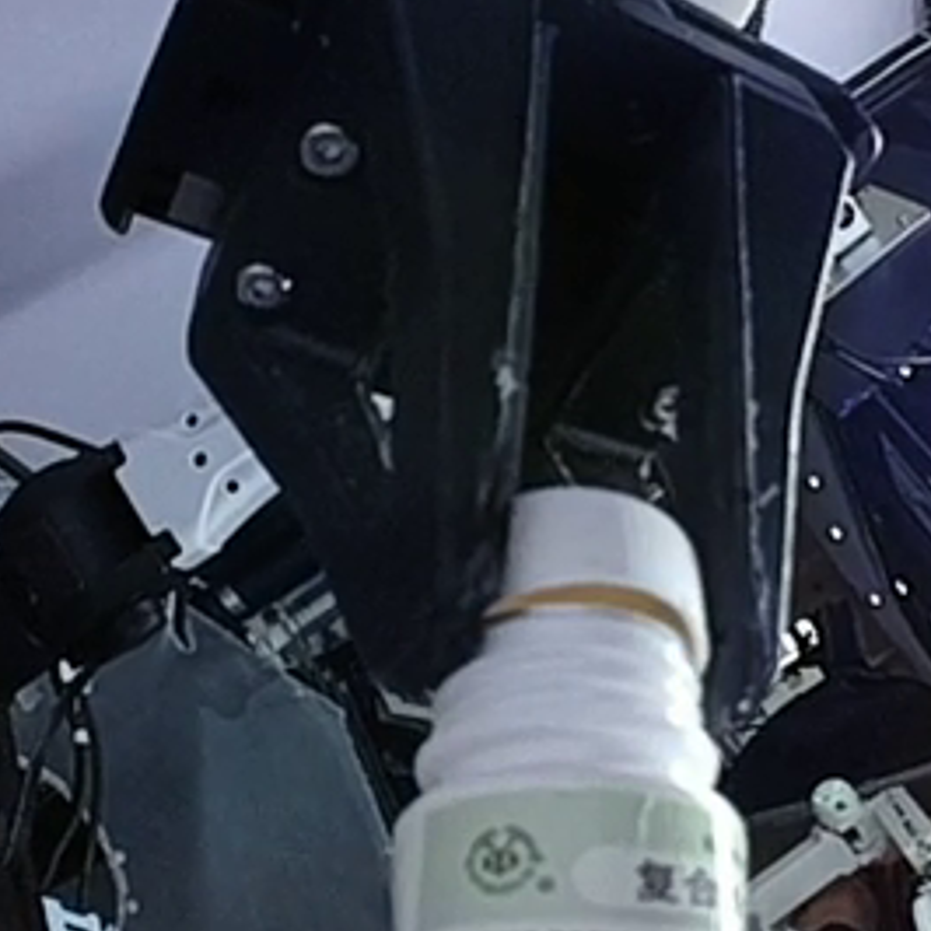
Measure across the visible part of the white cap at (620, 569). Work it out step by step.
True span ≈ 1.7 cm
Opposite edges: (510, 541), (700, 591)
Apparent span = √((700 - 510)² + (591 - 541)²) = 196 px
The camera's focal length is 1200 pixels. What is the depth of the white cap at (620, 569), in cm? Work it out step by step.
Depth = focal length · true span / apparent span = 1200 · 1.7 / 196 = 10.4 cm
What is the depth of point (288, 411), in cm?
14.1
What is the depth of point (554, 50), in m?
0.15
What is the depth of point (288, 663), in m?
0.99
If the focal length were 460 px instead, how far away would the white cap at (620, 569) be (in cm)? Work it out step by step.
Depth = focal length · true span / apparent span = 460 · 1.7 / 196 = 4.0 cm
